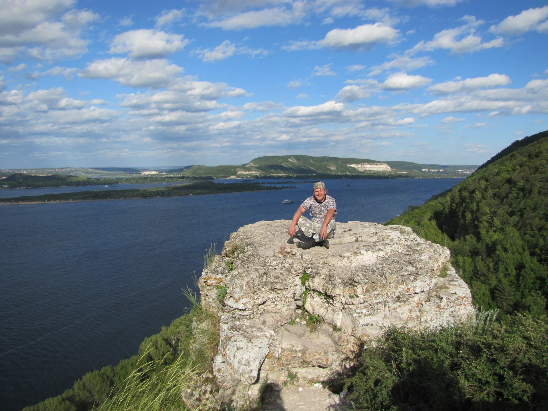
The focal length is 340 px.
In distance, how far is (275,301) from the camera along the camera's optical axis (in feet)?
23.4

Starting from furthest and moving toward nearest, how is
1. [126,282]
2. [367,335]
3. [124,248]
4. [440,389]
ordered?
[124,248] → [126,282] → [367,335] → [440,389]

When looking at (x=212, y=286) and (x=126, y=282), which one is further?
(x=126, y=282)

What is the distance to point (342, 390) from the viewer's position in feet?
20.6

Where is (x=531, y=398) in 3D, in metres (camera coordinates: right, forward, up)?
(3.35, 4.41, -2.51)

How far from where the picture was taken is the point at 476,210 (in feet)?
82.9

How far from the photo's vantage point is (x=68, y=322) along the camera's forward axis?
23.8 m

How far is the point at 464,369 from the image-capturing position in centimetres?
510

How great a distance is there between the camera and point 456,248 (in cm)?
1919

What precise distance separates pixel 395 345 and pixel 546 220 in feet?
59.5

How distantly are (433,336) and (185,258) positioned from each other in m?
35.3

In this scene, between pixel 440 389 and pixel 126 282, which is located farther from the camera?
pixel 126 282

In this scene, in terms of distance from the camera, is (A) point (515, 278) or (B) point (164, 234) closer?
(A) point (515, 278)

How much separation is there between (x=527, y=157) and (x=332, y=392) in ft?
124

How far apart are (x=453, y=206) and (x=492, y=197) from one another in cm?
458

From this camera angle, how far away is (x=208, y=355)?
276 inches

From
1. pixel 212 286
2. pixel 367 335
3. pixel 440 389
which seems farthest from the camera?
pixel 212 286

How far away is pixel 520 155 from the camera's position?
36.4 metres

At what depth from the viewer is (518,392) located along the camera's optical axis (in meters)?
4.45

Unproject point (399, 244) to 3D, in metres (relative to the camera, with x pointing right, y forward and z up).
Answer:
(3.10, 8.39, -0.97)

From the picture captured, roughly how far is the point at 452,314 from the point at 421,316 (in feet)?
2.13

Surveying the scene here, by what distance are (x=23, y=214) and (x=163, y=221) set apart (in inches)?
1421

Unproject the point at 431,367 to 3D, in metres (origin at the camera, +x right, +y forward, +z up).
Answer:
(2.45, 5.27, -2.51)
